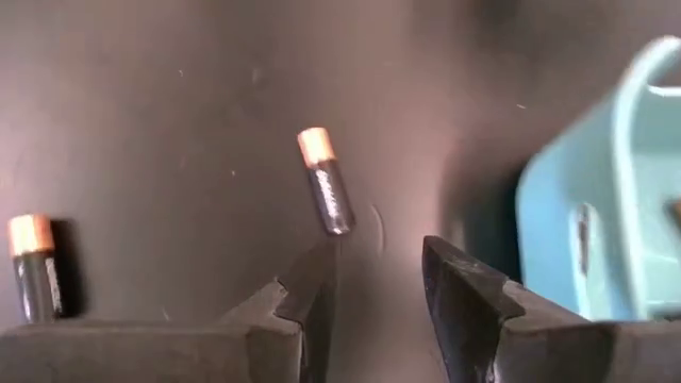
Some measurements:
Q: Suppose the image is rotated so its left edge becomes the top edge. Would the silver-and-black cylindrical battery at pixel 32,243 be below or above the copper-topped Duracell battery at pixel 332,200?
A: Above.
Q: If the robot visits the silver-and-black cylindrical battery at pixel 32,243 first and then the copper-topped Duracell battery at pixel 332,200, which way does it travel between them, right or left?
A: Right.
